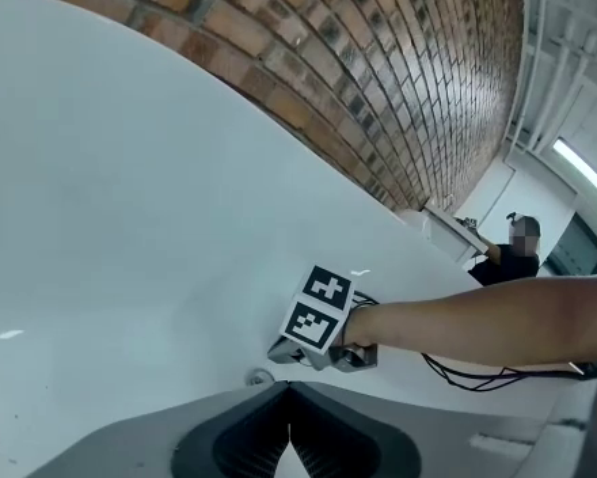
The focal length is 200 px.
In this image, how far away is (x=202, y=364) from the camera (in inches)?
12.13

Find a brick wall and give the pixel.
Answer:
(384, 46)

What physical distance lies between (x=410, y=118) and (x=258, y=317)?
0.801 metres

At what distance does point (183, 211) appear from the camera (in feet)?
0.978

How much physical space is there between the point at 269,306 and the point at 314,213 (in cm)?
23.8

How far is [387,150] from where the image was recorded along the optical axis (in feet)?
2.244

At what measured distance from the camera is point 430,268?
411 millimetres

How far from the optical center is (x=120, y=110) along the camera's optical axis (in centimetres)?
17.8

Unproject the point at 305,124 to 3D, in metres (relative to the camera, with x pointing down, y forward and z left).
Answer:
(-0.256, 0.441, -0.020)

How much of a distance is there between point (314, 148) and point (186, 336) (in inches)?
19.95

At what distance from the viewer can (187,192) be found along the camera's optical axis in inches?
11.44

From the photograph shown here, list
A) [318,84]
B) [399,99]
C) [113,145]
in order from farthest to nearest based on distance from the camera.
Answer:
[399,99] > [318,84] > [113,145]

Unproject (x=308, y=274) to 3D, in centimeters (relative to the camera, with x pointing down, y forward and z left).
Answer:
(4.2, 23.8, -1.2)

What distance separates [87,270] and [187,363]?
9.03 inches

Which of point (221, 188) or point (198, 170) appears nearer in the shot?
point (198, 170)

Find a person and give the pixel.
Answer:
(514, 250)

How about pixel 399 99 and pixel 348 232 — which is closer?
pixel 348 232

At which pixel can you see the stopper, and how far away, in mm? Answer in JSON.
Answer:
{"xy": [261, 376], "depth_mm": 360}

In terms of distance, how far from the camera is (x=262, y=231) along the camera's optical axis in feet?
1.388

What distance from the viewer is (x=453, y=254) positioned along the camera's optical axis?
46.70 inches
